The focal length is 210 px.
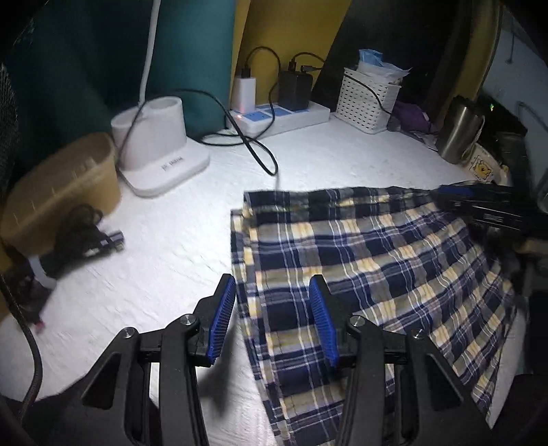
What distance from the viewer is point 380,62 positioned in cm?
24.5

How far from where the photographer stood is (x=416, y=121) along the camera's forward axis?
0.373 metres

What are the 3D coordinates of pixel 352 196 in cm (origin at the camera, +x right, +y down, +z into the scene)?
(7.7, -3.0, 19.0)

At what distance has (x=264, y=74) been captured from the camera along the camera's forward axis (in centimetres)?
26.9

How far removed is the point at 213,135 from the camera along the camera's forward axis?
0.918ft

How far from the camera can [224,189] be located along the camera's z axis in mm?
213

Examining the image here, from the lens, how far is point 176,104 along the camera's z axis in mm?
194

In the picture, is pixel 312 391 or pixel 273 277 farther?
pixel 273 277

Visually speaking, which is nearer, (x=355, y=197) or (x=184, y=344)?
(x=184, y=344)

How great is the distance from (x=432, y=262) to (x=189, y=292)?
21.0cm

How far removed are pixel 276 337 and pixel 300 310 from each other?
1.02 inches

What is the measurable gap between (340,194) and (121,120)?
0.245m

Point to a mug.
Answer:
[483,168]

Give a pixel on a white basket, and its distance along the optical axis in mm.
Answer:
(368, 100), 307 mm

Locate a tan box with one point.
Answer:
(58, 185)

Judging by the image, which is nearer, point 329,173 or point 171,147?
point 171,147

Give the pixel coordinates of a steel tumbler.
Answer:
[459, 134]

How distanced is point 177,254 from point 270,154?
0.565 feet

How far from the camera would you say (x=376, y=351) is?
5.8cm

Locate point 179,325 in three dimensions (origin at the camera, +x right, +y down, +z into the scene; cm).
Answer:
(-3.7, 3.9, 7.2)

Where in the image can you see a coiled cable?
(79, 236)

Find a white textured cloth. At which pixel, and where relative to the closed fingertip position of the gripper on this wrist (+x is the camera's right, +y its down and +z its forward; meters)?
[164, 260], offset (-0.086, -0.008, 0.022)

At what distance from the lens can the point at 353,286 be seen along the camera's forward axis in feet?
0.481
